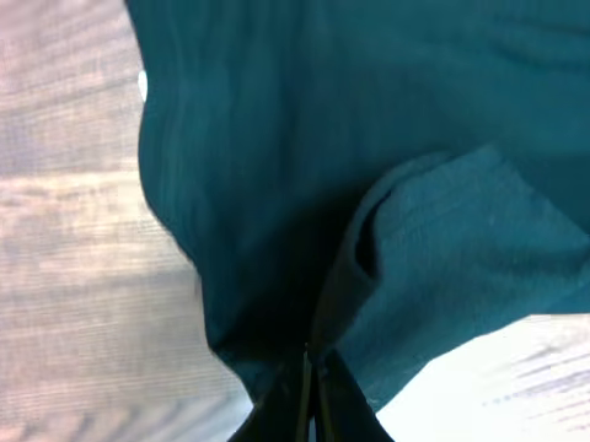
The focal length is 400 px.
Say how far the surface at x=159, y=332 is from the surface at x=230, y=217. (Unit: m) The actual distance between the surface at x=159, y=332 and the surface at x=230, y=217 is close to 0.089 meters.
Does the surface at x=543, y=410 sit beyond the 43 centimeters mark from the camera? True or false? false
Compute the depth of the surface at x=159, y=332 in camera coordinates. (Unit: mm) Relative to the camera, the surface at x=159, y=332 sits at a depth of 264 millimeters.
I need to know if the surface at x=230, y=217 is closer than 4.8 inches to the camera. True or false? false
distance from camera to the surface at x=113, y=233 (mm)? Relative to the camera, the surface at x=113, y=233 sits at a depth of 255 millimeters.
